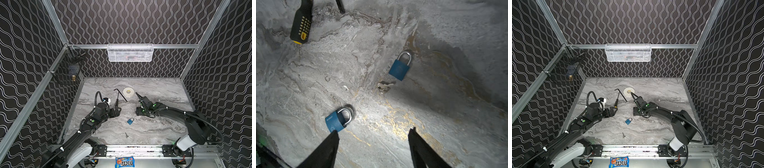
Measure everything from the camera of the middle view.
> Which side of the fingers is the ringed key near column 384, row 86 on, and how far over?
Right by 2.1 cm.
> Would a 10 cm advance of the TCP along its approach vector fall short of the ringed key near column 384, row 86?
No.
